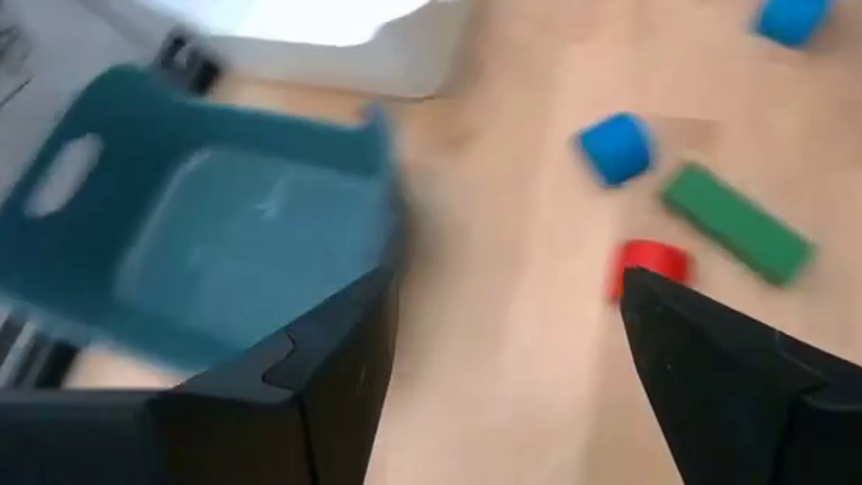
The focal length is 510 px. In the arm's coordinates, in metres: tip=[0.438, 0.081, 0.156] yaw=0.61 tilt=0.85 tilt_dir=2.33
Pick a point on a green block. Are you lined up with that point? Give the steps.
Green block: pixel (723, 213)
Spot straight below the gripper: (542, 396)
Error right in the picture ≈ 0.098 m
Error up in the picture ≈ 0.082 m
Picture right, in the arm's axes = (cos(yaw), sin(yaw)) = (cos(0.61), sin(0.61)) = (0.820, 0.573)
Picture up, in the arm's axes = (-sin(yaw), cos(yaw)) = (-0.573, 0.820)
Move = error right × picture right + error up × picture up = 0.098 × (0.820, 0.573) + 0.082 × (-0.573, 0.820) = (0.033, 0.123) m
Goal = tip + move = (0.438, 0.081) + (0.033, 0.123) = (0.471, 0.204) m
Distance to move = √(0.033² + 0.123²) = 0.127 m
Lined up (within 0.02 m)? 0.127 ≥ 0.02, so no
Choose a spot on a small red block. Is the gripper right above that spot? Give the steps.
Small red block: pixel (651, 255)
Spot straight below the gripper: (542, 396)
Error right in the picture ≈ 0.058 m
Error up in the picture ≈ 0.061 m
Picture right, in the arm's axes = (cos(yaw), sin(yaw)) = (cos(0.61), sin(0.61)) = (0.820, 0.573)
Picture up, in the arm's axes = (-sin(yaw), cos(yaw)) = (-0.573, 0.820)
Move = error right × picture right + error up × picture up = 0.058 × (0.820, 0.573) + 0.061 × (-0.573, 0.820) = (0.013, 0.083) m
Goal = tip + move = (0.438, 0.081) + (0.013, 0.083) = (0.451, 0.164) m
Distance to move = √(0.013² + 0.083²) = 0.084 m
Lined up (within 0.02 m)? 0.084 ≥ 0.02, so no
